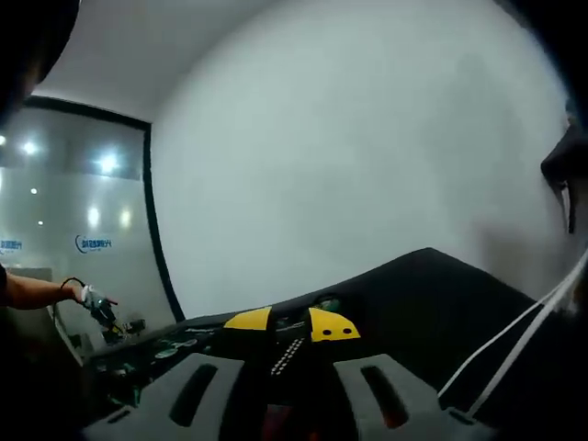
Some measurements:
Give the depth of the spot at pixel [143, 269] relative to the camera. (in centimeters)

Depth: 87.3 cm.

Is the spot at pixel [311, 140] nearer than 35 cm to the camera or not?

no

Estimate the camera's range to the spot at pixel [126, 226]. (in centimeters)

Estimated at 85.8 cm.

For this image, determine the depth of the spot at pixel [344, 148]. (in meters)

Somewhere near 0.575 m.

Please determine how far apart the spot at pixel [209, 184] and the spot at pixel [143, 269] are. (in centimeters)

Straight line: 67.8 cm.

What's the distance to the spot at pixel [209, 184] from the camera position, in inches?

Roughly 32.3 in.

